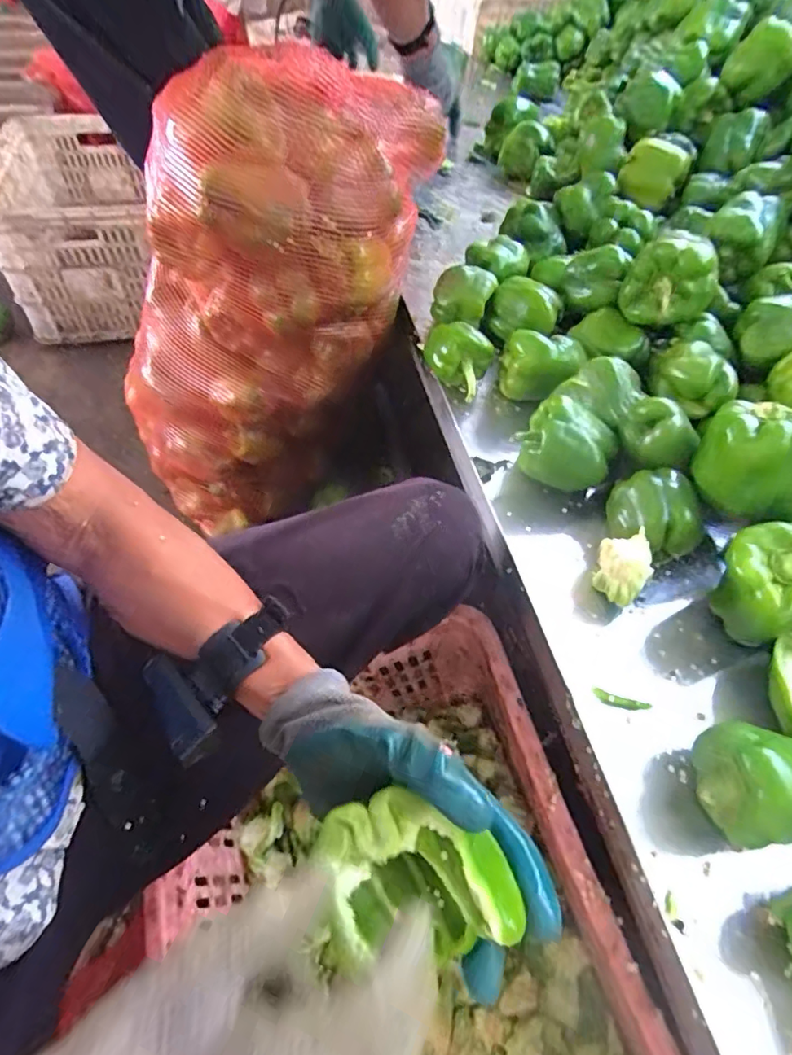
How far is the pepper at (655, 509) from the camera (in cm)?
48.3
